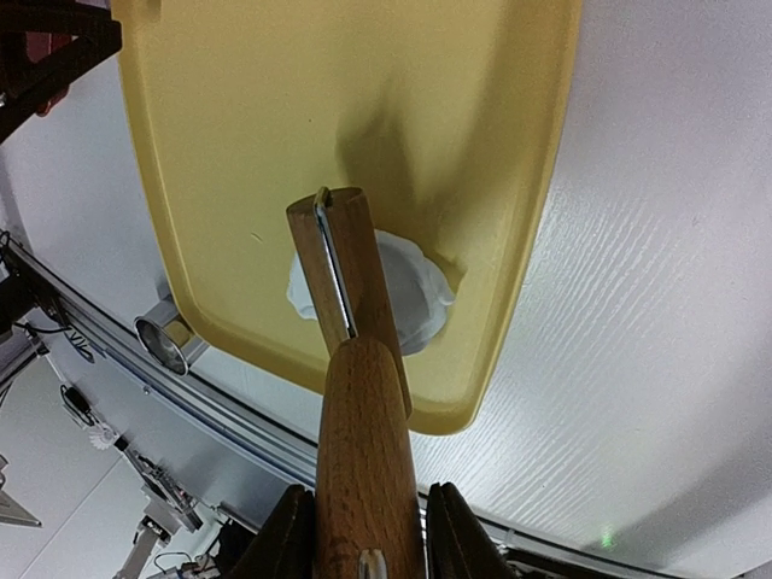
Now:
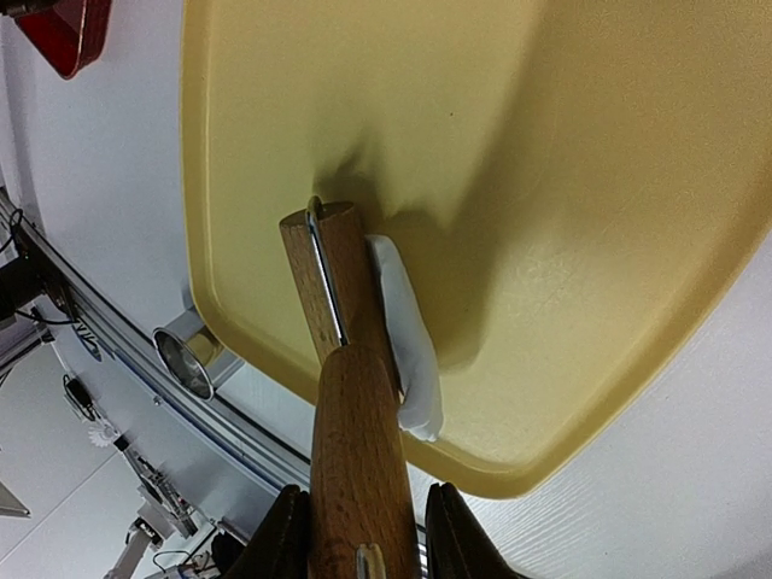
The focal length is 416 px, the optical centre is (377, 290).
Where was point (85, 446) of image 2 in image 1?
[88, 452]
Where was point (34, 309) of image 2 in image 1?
[27, 324]
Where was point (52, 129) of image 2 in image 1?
[31, 157]
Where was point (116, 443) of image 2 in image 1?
[116, 444]
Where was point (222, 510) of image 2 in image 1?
[223, 497]
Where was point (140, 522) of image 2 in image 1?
[147, 521]
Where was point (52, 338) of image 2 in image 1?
[47, 350]
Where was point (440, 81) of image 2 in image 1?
[312, 99]
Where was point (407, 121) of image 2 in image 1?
[295, 131]
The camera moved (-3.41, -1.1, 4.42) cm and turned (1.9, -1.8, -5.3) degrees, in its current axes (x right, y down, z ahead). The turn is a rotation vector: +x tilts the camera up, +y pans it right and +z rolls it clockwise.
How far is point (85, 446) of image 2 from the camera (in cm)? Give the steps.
Same point in image 1: (88, 452)
Lens distortion: too large to triangulate
Estimated depth ≈ 133.4 cm
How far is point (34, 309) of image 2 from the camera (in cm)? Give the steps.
Same point in image 1: (27, 324)
Lens distortion: too large to triangulate
Estimated depth ≈ 59.2 cm
